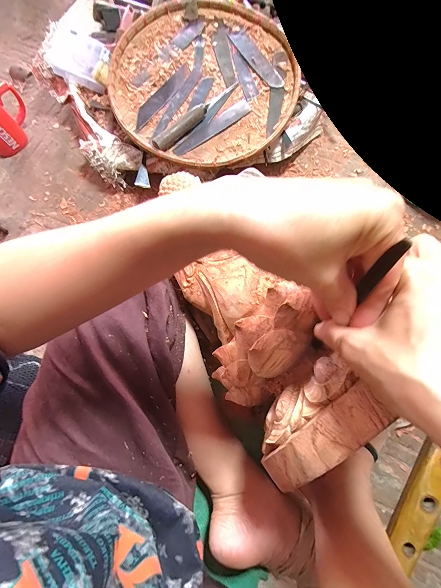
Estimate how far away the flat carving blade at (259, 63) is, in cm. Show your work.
Opposite edges: (234, 31), (279, 88)
Real size ≈ 12.0 cm
Apparent size = sqrt((279 - 234)^2 + (88 - 31)^2) = 73 px
Focal length ≈ 270 px
Distance from the camera = focal length * real size / apparent size = 270 * 12.0 / 73 = 44.4 cm
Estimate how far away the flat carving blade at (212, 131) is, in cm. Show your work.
Opposite edges: (173, 152), (249, 104)
Real size ≈ 14.3 cm
Apparent size = sqrt((249 - 173)^2 + (152 - 104)^2) = 90 px
Distance from the camera = focal length * real size / apparent size = 270 * 14.3 / 90 = 42.9 cm
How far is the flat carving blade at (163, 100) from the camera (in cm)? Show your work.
Opposite edges: (188, 71), (136, 125)
Real size ≈ 12.2 cm
Apparent size = sqrt((188 - 136)^2 + (125 - 71)^2) = 75 px
Distance from the camera = focal length * real size / apparent size = 270 * 12.2 / 75 = 43.9 cm
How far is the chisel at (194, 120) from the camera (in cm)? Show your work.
Opposite edges: (155, 148), (237, 82)
Real size ≈ 16.6 cm
Apparent size = sqrt((237 - 155)^2 + (148 - 82)^2) = 105 px
Distance from the camera = focal length * real size / apparent size = 270 * 16.6 / 105 = 42.7 cm
